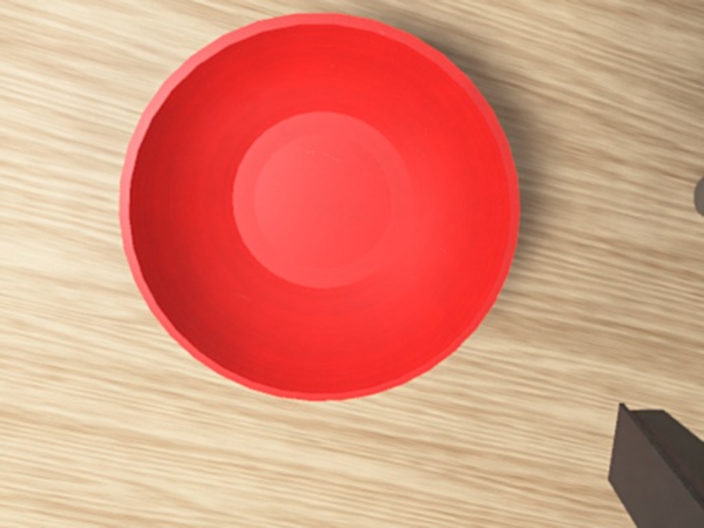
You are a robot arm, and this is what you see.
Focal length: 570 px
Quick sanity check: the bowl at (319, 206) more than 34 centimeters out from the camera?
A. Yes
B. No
B.
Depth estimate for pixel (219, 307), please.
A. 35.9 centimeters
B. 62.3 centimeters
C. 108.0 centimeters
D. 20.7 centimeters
D.
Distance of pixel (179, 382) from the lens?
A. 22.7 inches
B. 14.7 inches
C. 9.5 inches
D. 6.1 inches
C.
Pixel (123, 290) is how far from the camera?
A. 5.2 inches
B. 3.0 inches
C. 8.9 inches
C.
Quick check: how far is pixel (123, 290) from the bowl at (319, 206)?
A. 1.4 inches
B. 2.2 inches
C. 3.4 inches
C.
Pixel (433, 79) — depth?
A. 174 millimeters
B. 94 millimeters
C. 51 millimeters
A.
